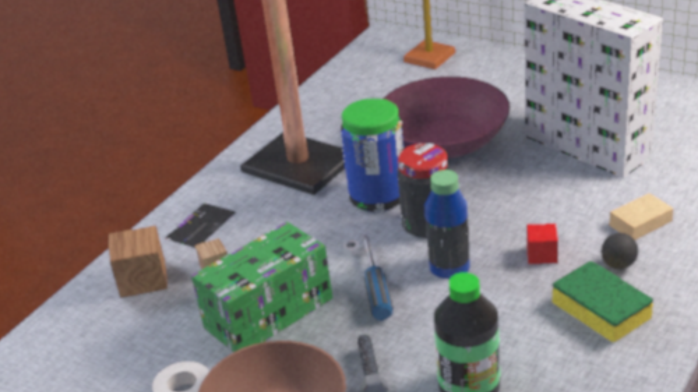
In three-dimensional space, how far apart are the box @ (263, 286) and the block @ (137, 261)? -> about 0.19 meters
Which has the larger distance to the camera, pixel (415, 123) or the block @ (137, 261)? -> pixel (415, 123)
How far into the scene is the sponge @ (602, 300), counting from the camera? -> about 1.18 meters
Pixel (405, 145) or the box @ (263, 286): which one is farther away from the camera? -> pixel (405, 145)
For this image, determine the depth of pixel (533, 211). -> about 1.38 meters
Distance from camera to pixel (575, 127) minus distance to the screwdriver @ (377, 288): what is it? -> about 0.19 meters
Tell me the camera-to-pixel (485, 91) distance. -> about 1.55 meters
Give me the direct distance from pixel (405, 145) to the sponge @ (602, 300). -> about 0.38 meters
